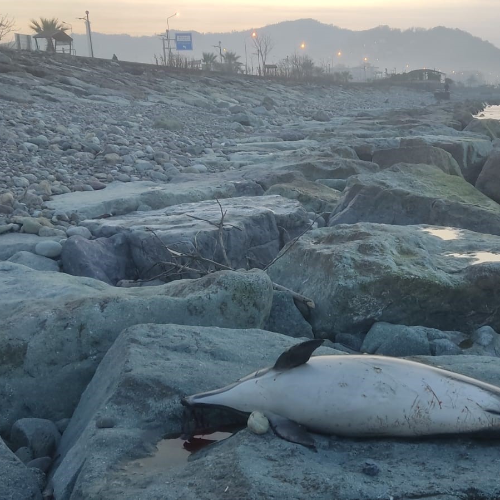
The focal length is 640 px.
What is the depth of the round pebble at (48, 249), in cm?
596.5
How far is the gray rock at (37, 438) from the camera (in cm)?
307.8
